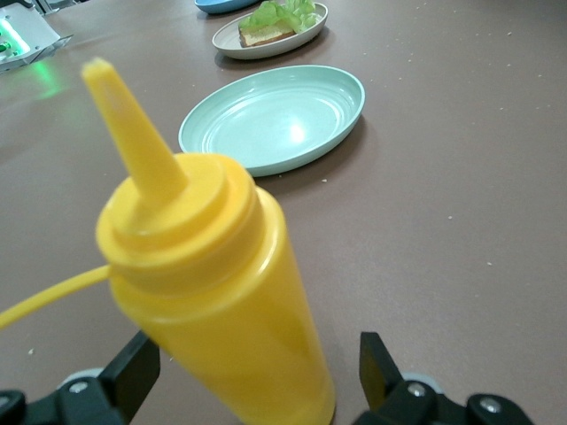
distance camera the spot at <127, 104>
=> Estimated at 6.2cm.
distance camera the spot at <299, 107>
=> Estimated at 38.6cm.
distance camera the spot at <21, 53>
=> Estimated at 87.9cm.
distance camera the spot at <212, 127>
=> Estimated at 39.2cm.
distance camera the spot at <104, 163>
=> Estimated at 41.1cm.
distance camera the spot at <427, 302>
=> Estimated at 20.3cm.
